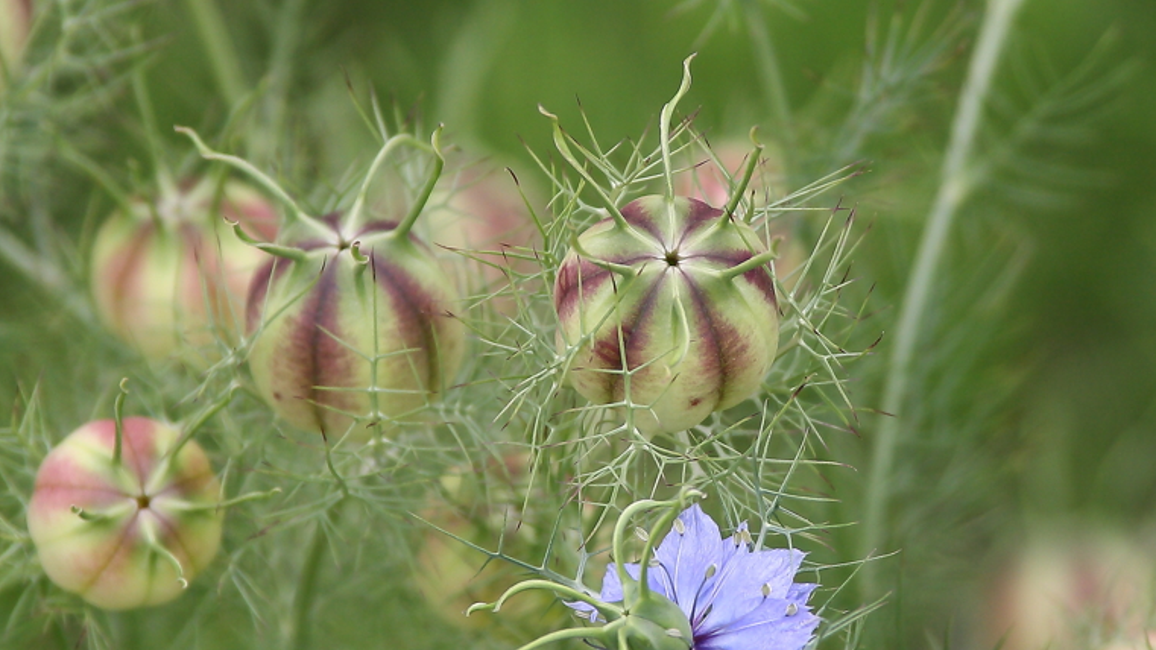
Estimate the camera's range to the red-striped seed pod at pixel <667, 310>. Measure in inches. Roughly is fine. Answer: 9 in
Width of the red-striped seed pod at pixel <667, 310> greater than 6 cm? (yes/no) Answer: No
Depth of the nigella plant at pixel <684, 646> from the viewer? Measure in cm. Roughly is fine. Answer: 23 cm
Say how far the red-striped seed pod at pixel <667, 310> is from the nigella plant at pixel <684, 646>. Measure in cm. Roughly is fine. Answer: 4 cm
